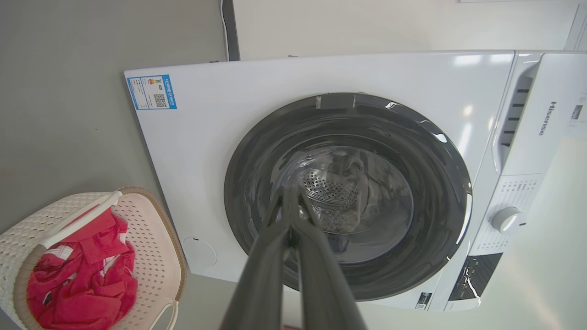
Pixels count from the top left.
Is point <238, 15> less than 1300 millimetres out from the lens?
yes
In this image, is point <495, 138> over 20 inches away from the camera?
no
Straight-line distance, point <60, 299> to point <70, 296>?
I'd say 1.3 centimetres.
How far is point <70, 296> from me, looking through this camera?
32.7 centimetres, roughly.
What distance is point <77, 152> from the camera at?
It's roughly 36.5 centimetres from the lens.
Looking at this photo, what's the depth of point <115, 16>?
Estimated at 40.3 centimetres.
